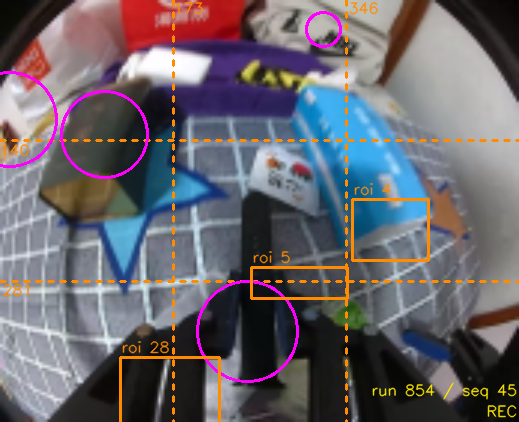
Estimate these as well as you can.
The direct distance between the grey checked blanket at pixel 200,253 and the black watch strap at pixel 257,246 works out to 4 centimetres.
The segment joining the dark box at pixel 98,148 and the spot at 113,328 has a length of 12 centimetres.
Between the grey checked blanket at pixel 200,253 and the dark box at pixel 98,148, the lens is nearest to the dark box.
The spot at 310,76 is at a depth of 23 centimetres.
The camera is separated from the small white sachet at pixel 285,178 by 17 centimetres.
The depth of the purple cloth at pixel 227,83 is 16 centimetres.
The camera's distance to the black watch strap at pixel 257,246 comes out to 13 centimetres.
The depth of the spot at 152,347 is 6 centimetres.
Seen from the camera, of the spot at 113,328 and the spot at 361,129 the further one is the spot at 361,129.
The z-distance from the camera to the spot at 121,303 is 11 centimetres.
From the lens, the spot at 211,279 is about 13 centimetres away.
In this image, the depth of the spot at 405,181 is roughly 12 centimetres.
